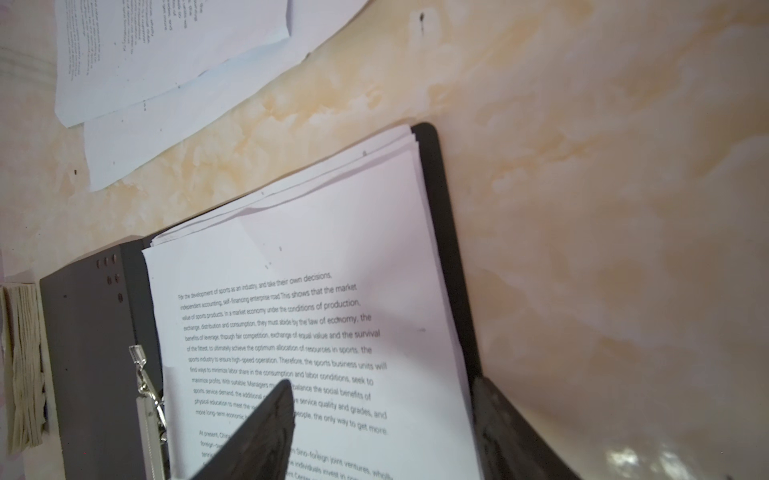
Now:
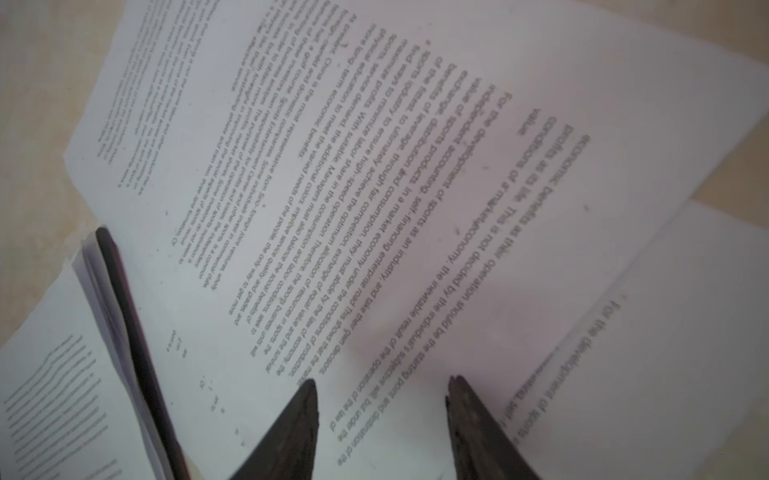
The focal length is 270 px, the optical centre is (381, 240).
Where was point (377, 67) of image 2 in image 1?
out of view
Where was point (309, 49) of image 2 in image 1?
out of view
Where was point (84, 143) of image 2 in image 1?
out of view
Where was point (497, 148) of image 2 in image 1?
out of view
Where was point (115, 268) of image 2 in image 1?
[447, 218]
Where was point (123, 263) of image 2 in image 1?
[458, 214]
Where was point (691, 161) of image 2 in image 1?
out of view
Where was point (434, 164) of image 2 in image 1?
out of view
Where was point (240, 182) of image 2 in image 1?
out of view
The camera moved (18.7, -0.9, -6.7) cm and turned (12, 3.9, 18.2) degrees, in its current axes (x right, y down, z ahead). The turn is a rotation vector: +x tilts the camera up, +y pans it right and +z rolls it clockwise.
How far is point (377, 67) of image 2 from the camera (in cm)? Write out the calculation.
In image 1: out of view, so can't triangulate
Estimated depth ~ 10.8 cm
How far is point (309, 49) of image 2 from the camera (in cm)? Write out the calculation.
In image 1: out of view, so can't triangulate
Estimated depth ~ 12.1 cm
